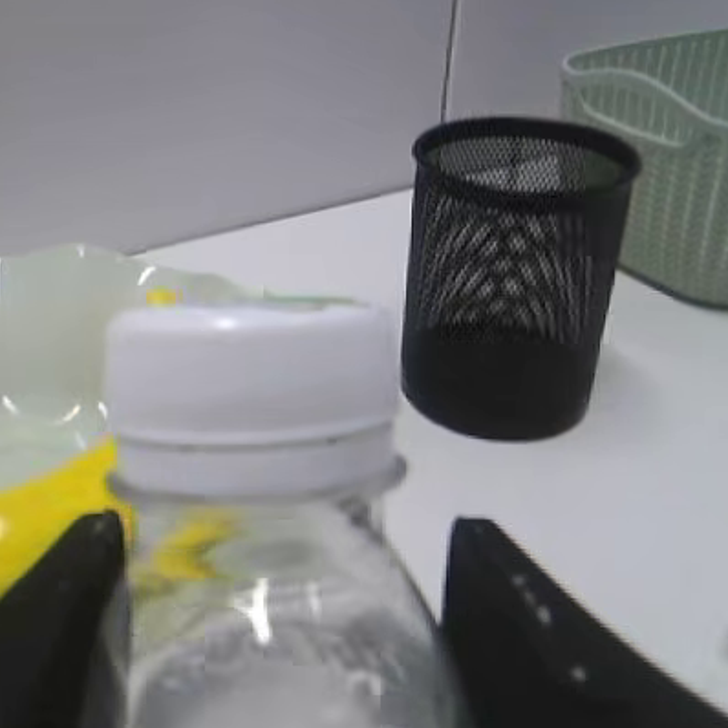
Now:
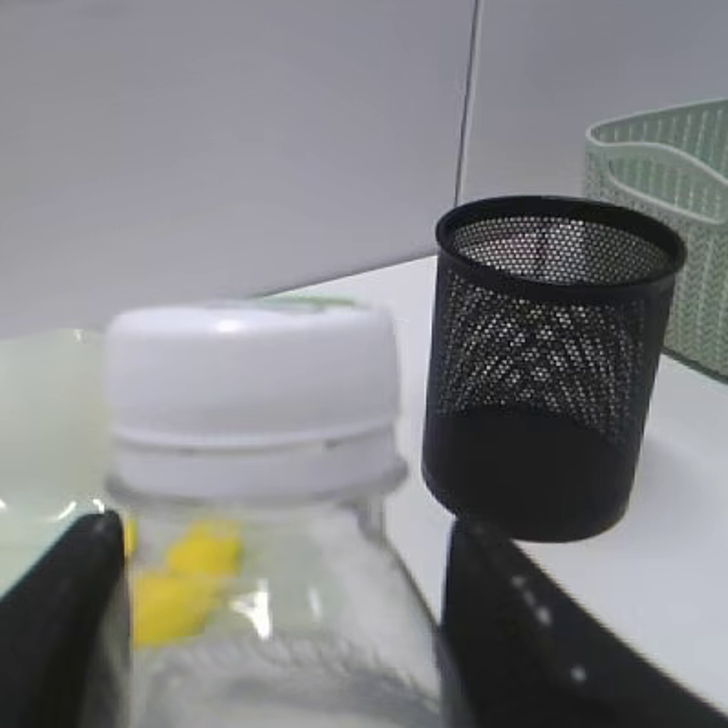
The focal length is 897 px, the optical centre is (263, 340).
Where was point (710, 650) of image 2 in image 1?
[653, 526]
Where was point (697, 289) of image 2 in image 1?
[661, 211]
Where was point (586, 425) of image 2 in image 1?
[548, 330]
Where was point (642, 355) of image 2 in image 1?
[599, 263]
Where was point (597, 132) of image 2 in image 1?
[573, 62]
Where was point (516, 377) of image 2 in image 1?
[489, 287]
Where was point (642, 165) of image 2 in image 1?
[612, 92]
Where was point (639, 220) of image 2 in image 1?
[603, 139]
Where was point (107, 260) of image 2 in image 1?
[104, 186]
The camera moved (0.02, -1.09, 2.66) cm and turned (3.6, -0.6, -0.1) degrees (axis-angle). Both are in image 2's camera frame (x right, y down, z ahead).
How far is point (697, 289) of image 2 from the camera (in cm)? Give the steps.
Match in image 1: (661, 211)
Lens distortion: small
With the camera's turn undone = (661, 211) rotated by (-3.6, 0.6, 0.1) degrees = (670, 268)
Disparity in x = 670 − 697 = -27 px
Pixels from centre = 670 − 263 = 407 px
Depth = (focal length × move right − pixels from centre × move ahead) ÷ disparity = (897 × 0.02 − 407 × 2.66) ÷ (-27) = (17.94 − 1082.62) ÷ (-27) = -1064.68 ÷ (-27) = 39.4 cm
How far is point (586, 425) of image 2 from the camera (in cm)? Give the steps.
Match in image 1: (548, 330)
Lens distortion: small
With the camera's turn undone = (548, 330) rotated by (-3.6, 0.6, 0.1) degrees = (559, 387)
Disparity in y = 387 − 425 = -38 px
Pixels from centre = 387 − 340 = 47 px
Depth = (focal length × move down − pixels from centre × move ahead) ÷ disparity = (897 × (-1.09) − 47 × 2.66) ÷ (-38) = (-977.73 − 125.02) ÷ (-38) = -1102.75 ÷ (-38) = 29.0 cm
